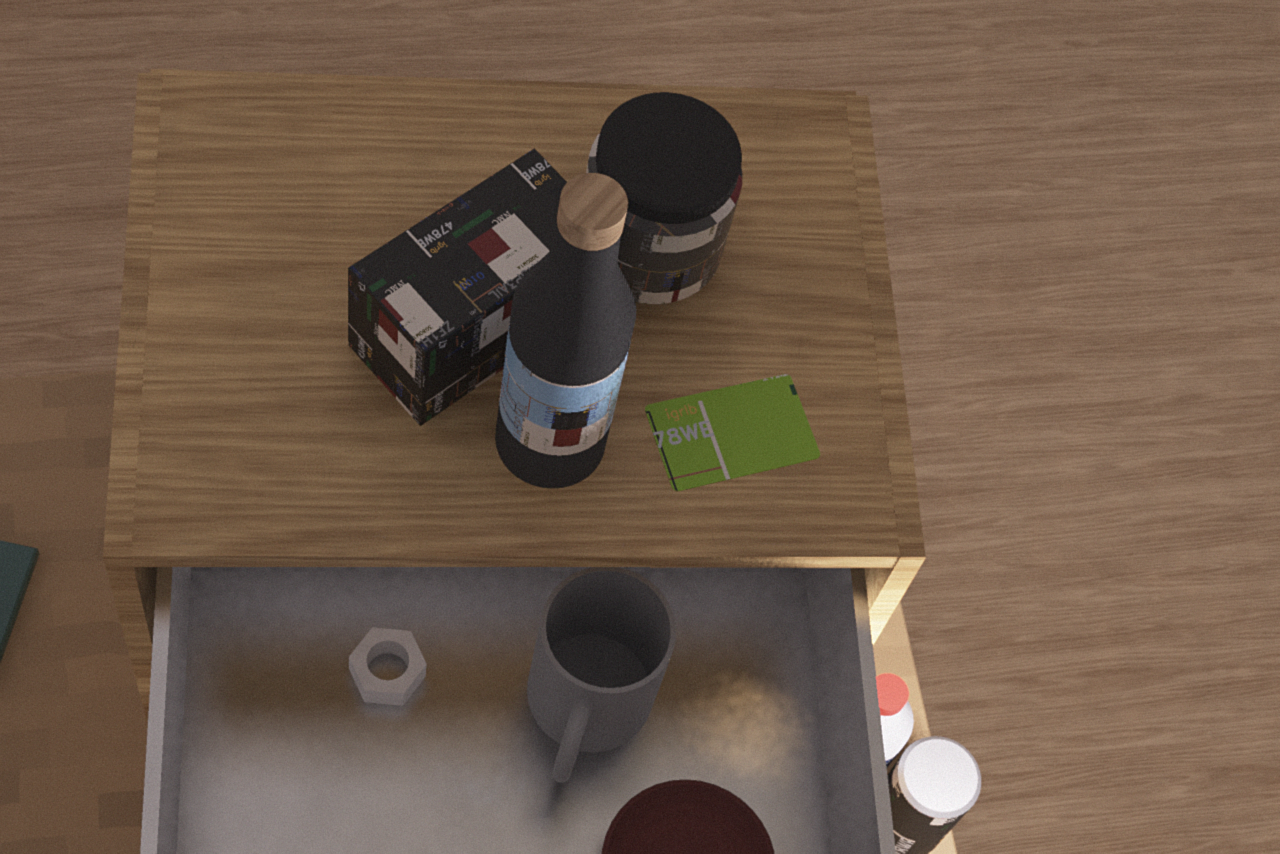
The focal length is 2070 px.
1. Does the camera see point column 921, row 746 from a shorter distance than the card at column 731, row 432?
No.
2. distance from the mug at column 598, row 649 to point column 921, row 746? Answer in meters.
I'd say 0.47 m.
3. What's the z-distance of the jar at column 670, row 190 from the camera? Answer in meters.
The depth is 1.08 m.
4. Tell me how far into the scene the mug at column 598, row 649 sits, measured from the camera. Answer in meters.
The camera is 1.22 m from the mug at column 598, row 649.
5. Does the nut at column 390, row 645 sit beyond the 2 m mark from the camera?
No.
